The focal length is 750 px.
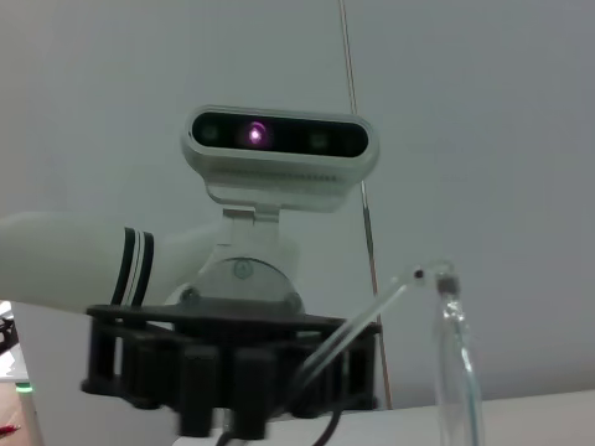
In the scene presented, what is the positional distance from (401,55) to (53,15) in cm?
33.2

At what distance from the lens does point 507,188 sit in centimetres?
73.8

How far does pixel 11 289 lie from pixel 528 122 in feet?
1.63

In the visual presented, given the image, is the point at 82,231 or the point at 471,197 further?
the point at 471,197

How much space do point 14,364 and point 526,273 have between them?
1503mm

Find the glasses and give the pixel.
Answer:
(450, 392)

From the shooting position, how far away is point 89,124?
740mm

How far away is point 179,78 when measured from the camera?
0.72 m

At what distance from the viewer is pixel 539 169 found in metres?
0.73

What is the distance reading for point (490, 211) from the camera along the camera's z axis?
745 millimetres

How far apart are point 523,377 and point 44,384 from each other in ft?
1.68

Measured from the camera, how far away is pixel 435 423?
0.74 meters

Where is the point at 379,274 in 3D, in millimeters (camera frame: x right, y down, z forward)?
(84, 53, 770)

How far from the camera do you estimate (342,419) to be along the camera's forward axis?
77.0 cm

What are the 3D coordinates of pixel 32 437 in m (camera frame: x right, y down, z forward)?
(-0.822, 0.668, 2.331)

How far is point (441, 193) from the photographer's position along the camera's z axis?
74.3cm

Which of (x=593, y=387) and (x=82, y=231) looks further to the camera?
(x=593, y=387)
